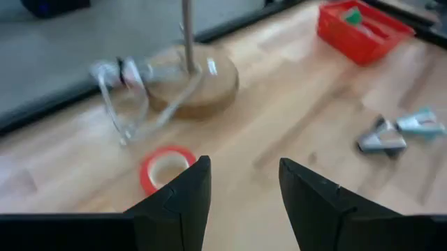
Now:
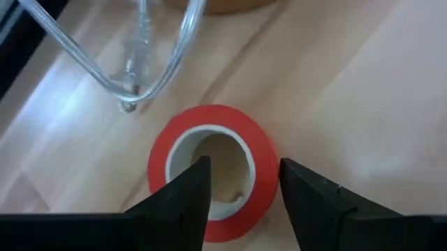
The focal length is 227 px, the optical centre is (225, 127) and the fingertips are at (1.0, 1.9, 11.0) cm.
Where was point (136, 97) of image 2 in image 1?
[131, 138]
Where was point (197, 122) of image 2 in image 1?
[168, 152]
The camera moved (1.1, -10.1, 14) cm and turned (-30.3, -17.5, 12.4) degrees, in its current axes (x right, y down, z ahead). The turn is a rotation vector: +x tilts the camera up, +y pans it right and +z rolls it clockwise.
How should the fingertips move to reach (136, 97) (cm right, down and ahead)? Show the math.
Match in image 1: (131, 138)
Lens distortion: small
Corrected for the turn = (131, 138) rotated by (30.3, 17.5, -12.4) degrees = (192, 27)
Disparity in y = 27 - 97 = -70 px
Pixels from centre = 27 - 127 = -100 px
Depth = (focal length * move down - pixels from centre * move ahead) / disparity = (227 * (-10.1) - (-100) * 14) / (-70) = (-2292.7 - (-1400)) / (-70) = -892.7 / (-70) = 12.8 cm
Right of the camera = (x - centre x) * depth / focal length = (136 - 225) * 12.8 / 227 = -5.0 cm
Down from the camera = (y - centre y) * depth / focal length = (97 - 127) * 12.8 / 227 = -1.7 cm
Offset = (right, down, depth) - fingertips = (-5.0, -1.7, 12.8) - (1.0, 1.9, 11.0) = (-6.0, -3.6, 1.8) cm
Is that point where the fingertips would close? no
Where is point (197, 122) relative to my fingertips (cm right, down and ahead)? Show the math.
Match in image 1: (168, 152)
Lens distortion: small
Corrected for the turn = (168, 152) rotated by (30.3, 17.5, -12.4) degrees = (231, 32)
Disparity in y = 32 - 122 = -90 px
Pixels from centre = 32 - 127 = -95 px
Depth = (focal length * move down - pixels from centre * move ahead) / disparity = (227 * (-10.1) - (-95) * 14) / (-90) = (-2292.7 - (-1330)) / (-90) = -962.7 / (-90) = 10.7 cm
Right of the camera = (x - centre x) * depth / focal length = (197 - 225) * 10.7 / 227 = -1.3 cm
Down from the camera = (y - centre y) * depth / focal length = (122 - 127) * 10.7 / 227 = -0.2 cm
Offset = (right, down, depth) - fingertips = (-1.3, -0.2, 10.7) - (1.0, 1.9, 11.0) = (-2.3, -2.1, -0.3) cm
Is that point where the fingertips would close? no
